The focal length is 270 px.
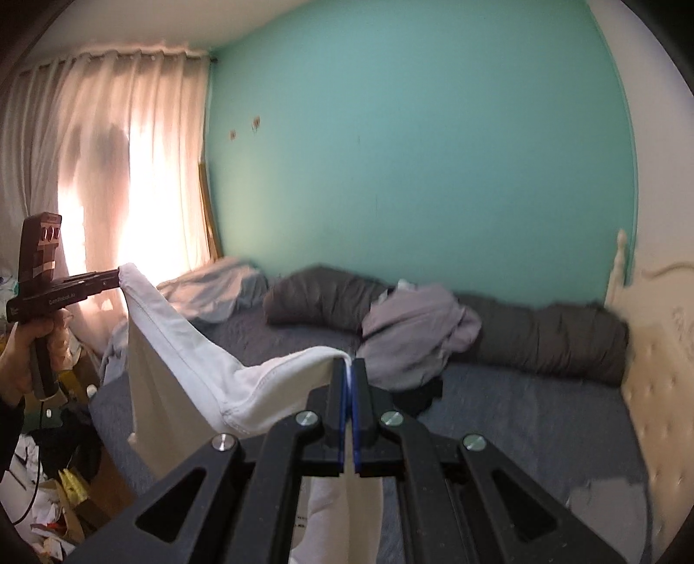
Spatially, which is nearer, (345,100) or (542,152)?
(542,152)

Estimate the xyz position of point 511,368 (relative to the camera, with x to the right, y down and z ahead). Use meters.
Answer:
(0.642, 0.278, 0.885)

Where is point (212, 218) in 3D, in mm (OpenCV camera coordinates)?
(-1110, -655, 1910)

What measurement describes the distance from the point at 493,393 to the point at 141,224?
7.198 ft

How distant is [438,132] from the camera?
1020 millimetres

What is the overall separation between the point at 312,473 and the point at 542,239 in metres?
1.300

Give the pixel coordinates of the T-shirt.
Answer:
(187,347)

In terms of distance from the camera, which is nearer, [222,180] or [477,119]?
[477,119]

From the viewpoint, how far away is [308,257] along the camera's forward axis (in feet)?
5.384

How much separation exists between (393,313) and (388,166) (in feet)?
2.411

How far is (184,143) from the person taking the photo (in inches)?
59.46

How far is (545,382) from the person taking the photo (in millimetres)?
774

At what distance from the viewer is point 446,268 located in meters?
1.254

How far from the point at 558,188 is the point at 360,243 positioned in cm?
107.6

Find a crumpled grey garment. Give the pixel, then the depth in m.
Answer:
(417, 330), 0.961 m

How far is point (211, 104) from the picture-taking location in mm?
1552

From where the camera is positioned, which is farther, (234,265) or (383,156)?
(234,265)

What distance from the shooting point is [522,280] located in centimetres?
107.2

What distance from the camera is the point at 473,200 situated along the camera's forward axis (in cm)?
107.3
